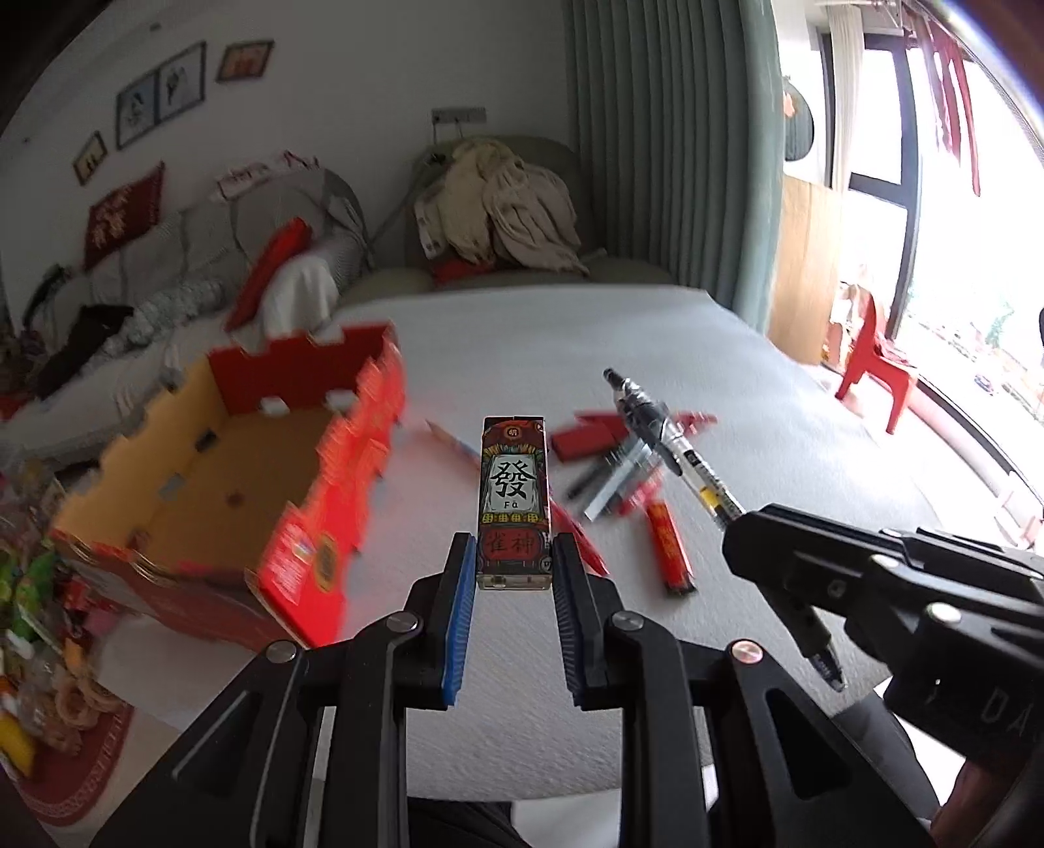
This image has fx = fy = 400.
In this picture, how far from the camera is the small decorated box @ [513, 502]?
Answer: 13.1 centimetres.
check: width of the small decorated box @ [513, 502] < 3.4 centimetres? Write 1 for yes and 0 for no.
Answer: 1
Given the open red cardboard tray @ [260, 483] and the white table @ [652, 364], return the one farther from the camera.
Answer: The white table.
